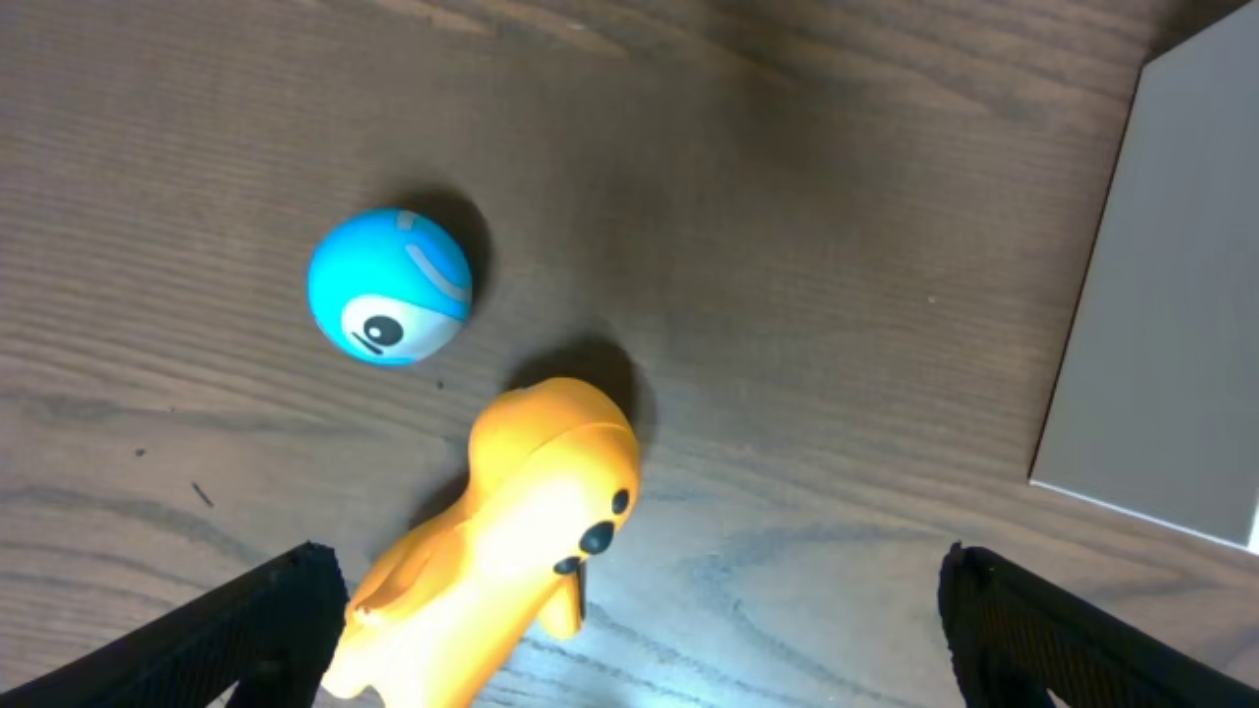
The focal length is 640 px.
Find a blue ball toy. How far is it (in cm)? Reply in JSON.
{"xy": [390, 274], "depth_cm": 22.0}
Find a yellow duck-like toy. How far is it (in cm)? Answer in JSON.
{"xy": [479, 577], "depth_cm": 21.0}
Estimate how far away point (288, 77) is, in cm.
27.9
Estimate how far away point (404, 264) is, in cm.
22.2
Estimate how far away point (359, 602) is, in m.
0.197
